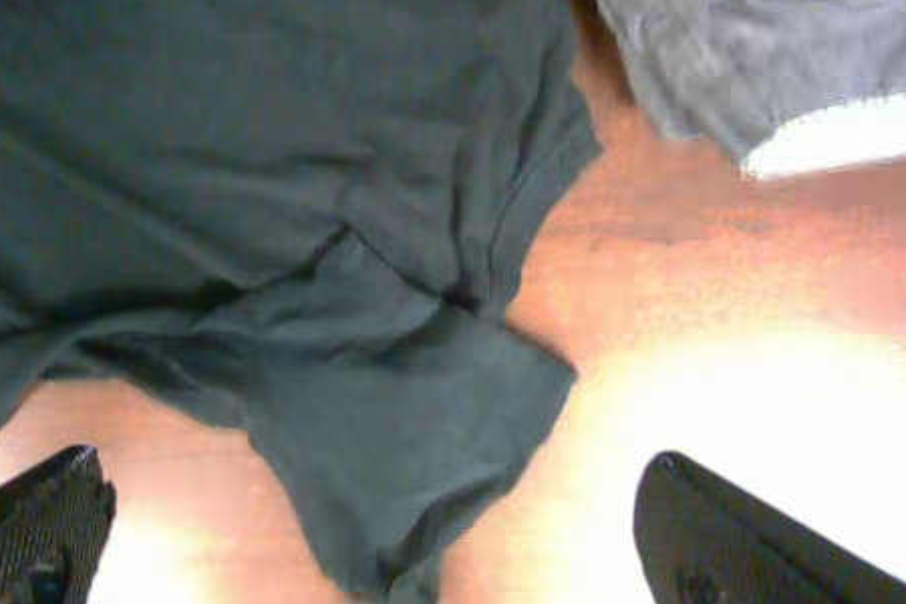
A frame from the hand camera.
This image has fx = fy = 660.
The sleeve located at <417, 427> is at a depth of 39.8 centimetres.
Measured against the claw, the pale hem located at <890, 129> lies right.
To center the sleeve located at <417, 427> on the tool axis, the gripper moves 2.7 centimetres to the right and 19.6 centimetres down.
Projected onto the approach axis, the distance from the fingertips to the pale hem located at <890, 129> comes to 25.8 centimetres.
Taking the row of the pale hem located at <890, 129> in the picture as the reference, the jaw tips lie below it.
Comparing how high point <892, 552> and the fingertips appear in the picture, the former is lower.
